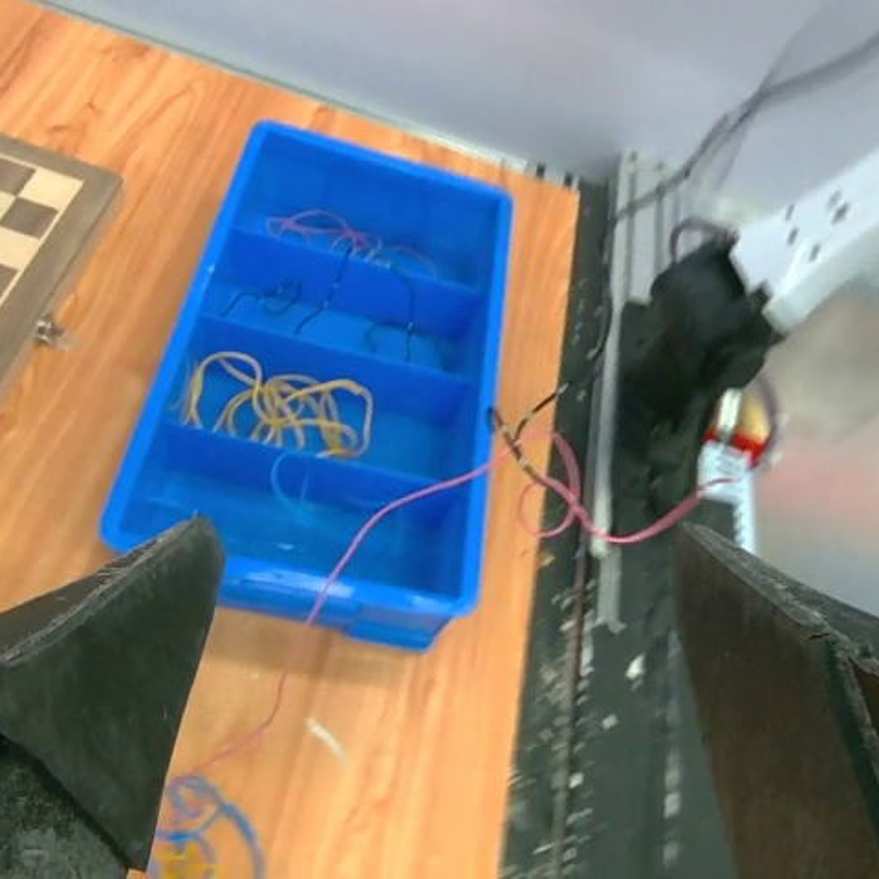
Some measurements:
Prompt: Going 0.4 metres along the direction the fingers point: short of the blue bin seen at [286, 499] still?
Response: No.

Prompt: Where does the blue bin sit, left or right, with respect to the gripper?
Response: I'd say left.

